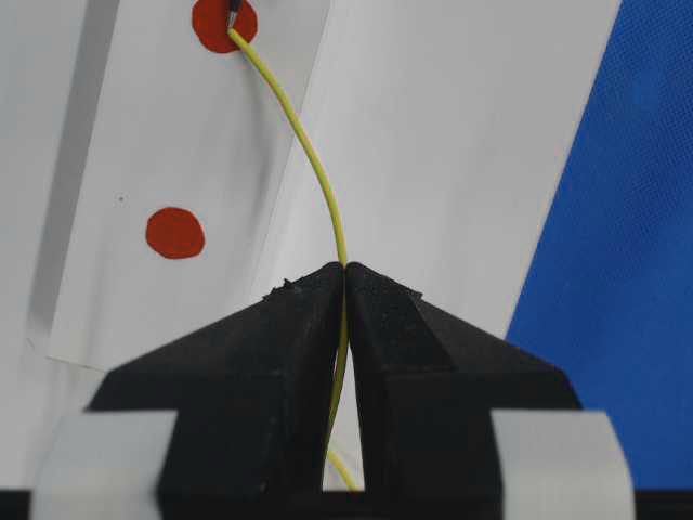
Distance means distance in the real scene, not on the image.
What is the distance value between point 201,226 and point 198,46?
5.0cm

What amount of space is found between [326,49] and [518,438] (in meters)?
0.165

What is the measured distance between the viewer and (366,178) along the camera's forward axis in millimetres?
220

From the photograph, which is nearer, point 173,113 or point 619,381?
point 173,113

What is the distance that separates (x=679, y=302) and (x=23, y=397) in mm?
225

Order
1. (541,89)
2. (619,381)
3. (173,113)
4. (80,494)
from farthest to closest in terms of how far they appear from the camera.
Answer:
(619,381)
(541,89)
(173,113)
(80,494)

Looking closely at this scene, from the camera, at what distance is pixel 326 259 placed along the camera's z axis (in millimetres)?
223

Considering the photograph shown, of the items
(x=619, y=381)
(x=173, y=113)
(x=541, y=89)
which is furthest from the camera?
(x=619, y=381)

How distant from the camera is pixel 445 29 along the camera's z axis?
21.3 cm

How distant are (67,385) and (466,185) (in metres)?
0.145

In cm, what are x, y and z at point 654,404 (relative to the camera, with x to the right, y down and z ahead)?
(11.6, 5.4, 24.9)

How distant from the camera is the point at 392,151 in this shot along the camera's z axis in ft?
0.719

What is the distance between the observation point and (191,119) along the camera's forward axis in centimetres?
19.0

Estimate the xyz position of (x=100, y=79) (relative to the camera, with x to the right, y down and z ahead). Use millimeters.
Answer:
(-70, -52, 204)

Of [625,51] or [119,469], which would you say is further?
[625,51]

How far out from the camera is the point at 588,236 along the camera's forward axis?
0.233 meters

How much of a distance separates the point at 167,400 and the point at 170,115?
132 mm

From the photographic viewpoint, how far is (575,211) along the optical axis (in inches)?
9.07

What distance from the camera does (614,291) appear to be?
0.781 ft

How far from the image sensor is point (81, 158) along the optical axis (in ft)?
0.685

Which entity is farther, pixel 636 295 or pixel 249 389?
pixel 636 295

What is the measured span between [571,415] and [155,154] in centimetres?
14.8

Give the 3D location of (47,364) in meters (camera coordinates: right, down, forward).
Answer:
(-0.092, 0.035, 0.221)
